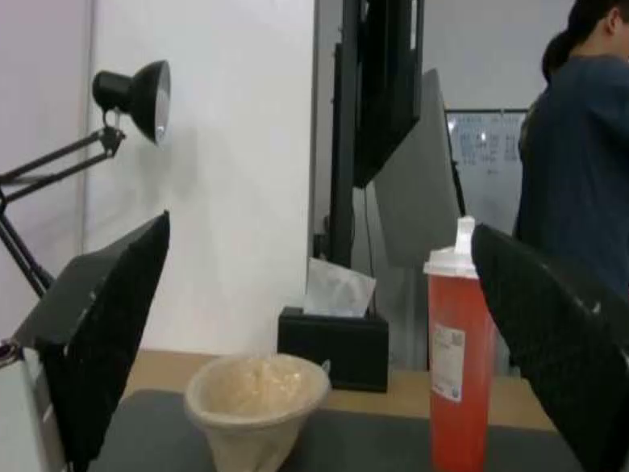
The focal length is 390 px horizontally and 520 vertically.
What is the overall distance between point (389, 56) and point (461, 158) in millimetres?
2131

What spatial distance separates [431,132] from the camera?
68.98 inches

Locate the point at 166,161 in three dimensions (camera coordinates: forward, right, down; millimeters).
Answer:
(899, -349, -131)

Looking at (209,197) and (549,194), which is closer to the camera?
(209,197)

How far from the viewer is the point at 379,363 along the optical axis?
708 millimetres

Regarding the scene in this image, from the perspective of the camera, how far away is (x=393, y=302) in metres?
2.92

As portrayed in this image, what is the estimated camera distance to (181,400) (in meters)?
0.58

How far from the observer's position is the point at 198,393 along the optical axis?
0.41 meters

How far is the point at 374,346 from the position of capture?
707mm

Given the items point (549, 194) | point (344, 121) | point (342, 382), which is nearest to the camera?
point (342, 382)

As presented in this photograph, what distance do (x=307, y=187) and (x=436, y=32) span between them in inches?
94.70

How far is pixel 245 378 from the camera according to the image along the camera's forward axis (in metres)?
0.51

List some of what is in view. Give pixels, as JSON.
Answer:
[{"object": "beige bowl", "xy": [257, 414]}]

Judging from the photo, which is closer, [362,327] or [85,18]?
[362,327]

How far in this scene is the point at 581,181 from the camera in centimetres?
124.4

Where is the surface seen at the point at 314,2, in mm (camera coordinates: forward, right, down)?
(910, 0, -408)

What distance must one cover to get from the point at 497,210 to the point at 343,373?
8.013 ft

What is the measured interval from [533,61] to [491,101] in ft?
1.14
